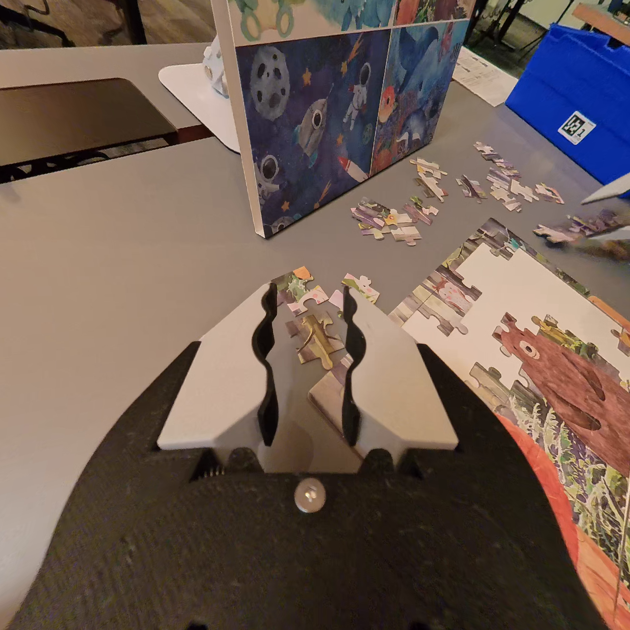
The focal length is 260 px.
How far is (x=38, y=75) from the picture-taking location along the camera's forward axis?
245 mm

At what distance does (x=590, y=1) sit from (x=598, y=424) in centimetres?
689.9

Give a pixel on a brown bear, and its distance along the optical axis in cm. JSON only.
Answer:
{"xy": [562, 378], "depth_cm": 21.8}

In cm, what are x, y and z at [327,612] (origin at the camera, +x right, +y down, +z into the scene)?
(0.2, 4.2, 3.8)

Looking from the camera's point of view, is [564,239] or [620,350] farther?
[564,239]

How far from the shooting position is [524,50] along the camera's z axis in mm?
3441

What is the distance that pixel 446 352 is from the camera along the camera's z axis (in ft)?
0.67

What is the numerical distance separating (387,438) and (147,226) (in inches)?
8.49

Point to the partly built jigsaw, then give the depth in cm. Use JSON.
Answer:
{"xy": [511, 290], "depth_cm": 25.5}

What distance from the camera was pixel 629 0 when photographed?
1.45m

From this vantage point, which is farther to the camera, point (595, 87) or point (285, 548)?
point (595, 87)

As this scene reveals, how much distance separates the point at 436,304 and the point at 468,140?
320mm

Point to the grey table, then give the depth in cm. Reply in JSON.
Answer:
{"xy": [136, 272], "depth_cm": 17.7}

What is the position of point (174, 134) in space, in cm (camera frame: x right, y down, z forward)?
(-13.5, -17.3, 25.4)

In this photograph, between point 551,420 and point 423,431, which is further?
point 551,420

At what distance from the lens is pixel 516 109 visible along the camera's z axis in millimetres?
484

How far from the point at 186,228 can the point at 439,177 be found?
296 millimetres

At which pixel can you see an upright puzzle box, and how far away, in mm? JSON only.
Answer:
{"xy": [340, 112], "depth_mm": 205}

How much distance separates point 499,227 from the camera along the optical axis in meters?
0.30

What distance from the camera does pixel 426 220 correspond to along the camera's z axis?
0.28 metres

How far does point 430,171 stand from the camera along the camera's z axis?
32.5 cm

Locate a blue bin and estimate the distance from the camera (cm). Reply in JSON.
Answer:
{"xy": [579, 85], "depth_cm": 40.6}
